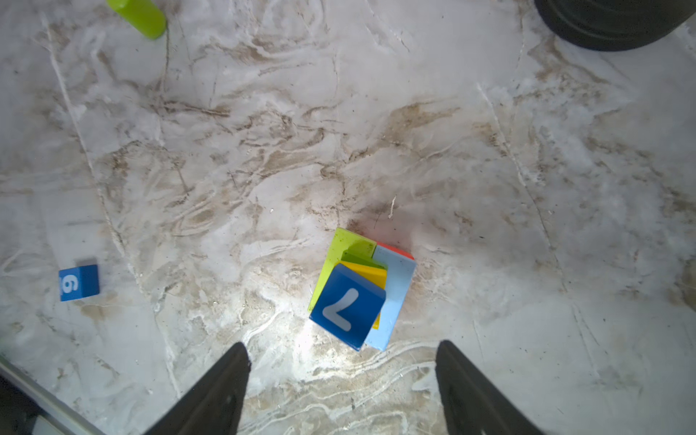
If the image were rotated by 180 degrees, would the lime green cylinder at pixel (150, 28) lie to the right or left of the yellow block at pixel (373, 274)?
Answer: right
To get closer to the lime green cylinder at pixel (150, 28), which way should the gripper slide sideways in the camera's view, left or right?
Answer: left
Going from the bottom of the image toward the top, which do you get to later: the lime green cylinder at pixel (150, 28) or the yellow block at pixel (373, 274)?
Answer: the lime green cylinder
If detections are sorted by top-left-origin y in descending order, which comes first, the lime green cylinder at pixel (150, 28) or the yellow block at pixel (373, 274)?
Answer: the yellow block
